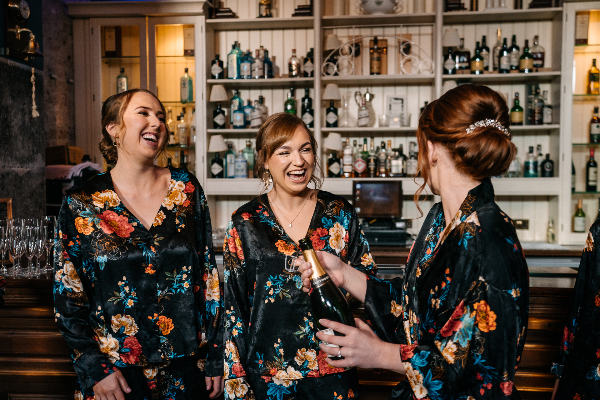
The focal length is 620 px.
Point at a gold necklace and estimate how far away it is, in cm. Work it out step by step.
Position in the image: (296, 214)
Edges: (281, 213), (307, 201)
Span in the image = √((307 - 281)² + (213 - 201)²) = 29 px
Actual span ≈ 9.1 cm
Distance = focal length · actual span / span in the image = 620 · 9.1 / 29 = 194.6 cm
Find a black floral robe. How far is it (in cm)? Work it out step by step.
Position in the image: (137, 281)
Edges: (108, 173), (149, 364)
Span in the image = √((149 - 108)² + (364 - 173)²) = 195 px
Actual span ≈ 58.5 cm
Distance = focal length · actual span / span in the image = 620 · 58.5 / 195 = 186.0 cm
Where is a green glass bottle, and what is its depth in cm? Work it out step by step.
Position in the image: (326, 295)
Edges: (304, 238), (342, 357)
Span in the image = √((342 - 304)² + (357 - 238)²) = 125 px
Actual span ≈ 34.3 cm
Distance = focal length · actual span / span in the image = 620 · 34.3 / 125 = 170.1 cm
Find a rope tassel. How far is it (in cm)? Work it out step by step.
Position in the image: (33, 95)
Edges: (32, 67), (35, 117)
Span in the image = √((35 - 32)² + (117 - 67)²) = 50 px
Actual span ≈ 24.3 cm
Distance = focal length · actual span / span in the image = 620 · 24.3 / 50 = 301.3 cm
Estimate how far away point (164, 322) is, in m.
1.855
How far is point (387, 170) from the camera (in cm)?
388.7
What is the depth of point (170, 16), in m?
3.905
